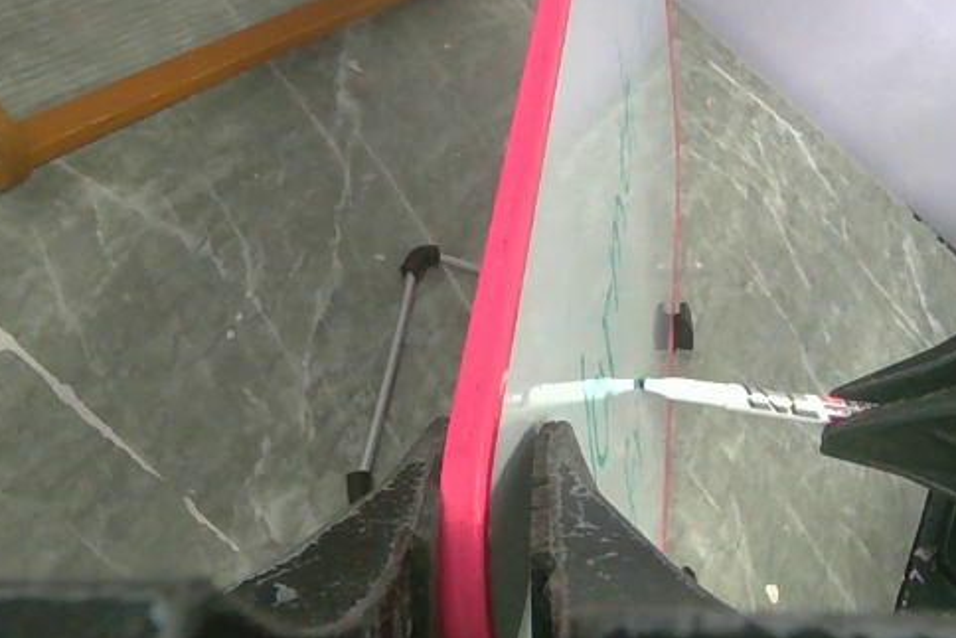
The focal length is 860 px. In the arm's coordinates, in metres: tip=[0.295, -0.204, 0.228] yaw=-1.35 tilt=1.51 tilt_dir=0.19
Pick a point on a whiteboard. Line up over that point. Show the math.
Whiteboard: pixel (559, 330)
Going straight down, the gripper lands at: (502, 437)
Error right in the picture ≈ 0.005 m
Error up in the picture ≈ 0.017 m
Picture right, in the arm's axes = (cos(yaw), sin(yaw)) = (cos(-1.35), sin(-1.35)) = (0.219, -0.976)
Picture up, in the arm's axes = (-sin(yaw), cos(yaw)) = (0.976, 0.219)
Move = error right · picture right + error up · picture up = 0.005 · (0.219, -0.976) + 0.017 · (0.976, 0.219) = (0.018, -0.001) m
Goal = tip + move = (0.295, -0.204) + (0.018, -0.001) = (0.313, -0.205) m
Distance to move = √(0.018² + (-0.001)²) = 0.018 m
Lined up already (within 0.02 m)? 0.018 < 0.02, so yes
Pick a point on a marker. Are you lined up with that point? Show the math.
Marker: pixel (814, 409)
Going straight down, the gripper lands at: (502, 437)
Error right in the picture ≈ 0.142 m
Error up in the picture ≈ 0.077 m
Picture right, in the arm's axes = (cos(yaw), sin(yaw)) = (cos(-1.35), sin(-1.35)) = (0.219, -0.976)
Picture up, in the arm's axes = (-sin(yaw), cos(yaw)) = (0.976, 0.219)
Move = error right · picture right + error up · picture up = 0.142 · (0.219, -0.976) + 0.077 · (0.976, 0.219) = (0.106, -0.122) m
Goal = tip + move = (0.295, -0.204) + (0.106, -0.122) = (0.401, -0.326) m
Distance to move = √(0.106² + (-0.122)²) = 0.162 m
Lined up (within 0.02 m)? 0.162 ≥ 0.02, so no
